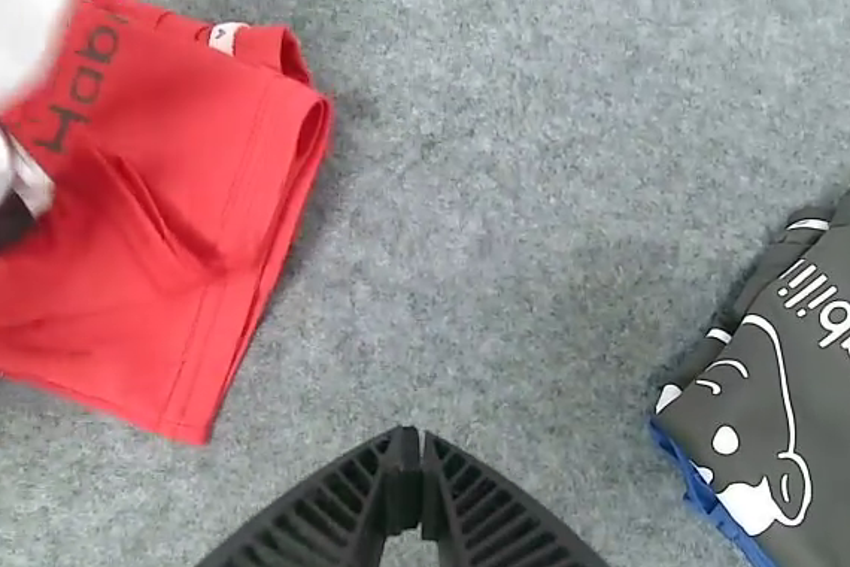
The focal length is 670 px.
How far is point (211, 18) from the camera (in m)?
0.279
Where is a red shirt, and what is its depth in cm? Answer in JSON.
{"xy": [139, 264], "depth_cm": 24.4}
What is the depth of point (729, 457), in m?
0.255
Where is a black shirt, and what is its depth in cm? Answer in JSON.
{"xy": [823, 412], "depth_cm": 27.6}
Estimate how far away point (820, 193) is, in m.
0.329
